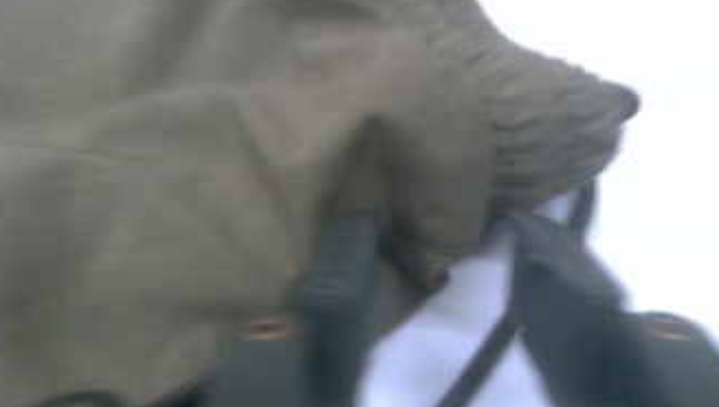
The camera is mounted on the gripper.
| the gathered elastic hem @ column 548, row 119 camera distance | 133 mm |
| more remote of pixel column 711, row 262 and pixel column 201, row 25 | Pixel column 201, row 25 |
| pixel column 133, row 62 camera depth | 177 mm |
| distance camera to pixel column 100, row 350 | 142 mm |
